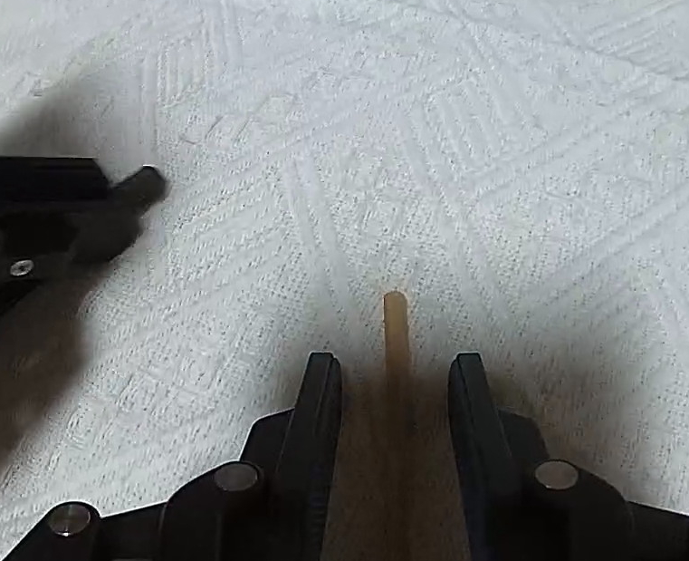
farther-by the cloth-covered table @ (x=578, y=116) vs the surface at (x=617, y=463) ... 4.2 cm.
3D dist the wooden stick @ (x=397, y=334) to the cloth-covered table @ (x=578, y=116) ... 9.1 cm.
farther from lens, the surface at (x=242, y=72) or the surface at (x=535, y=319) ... The surface at (x=242, y=72).
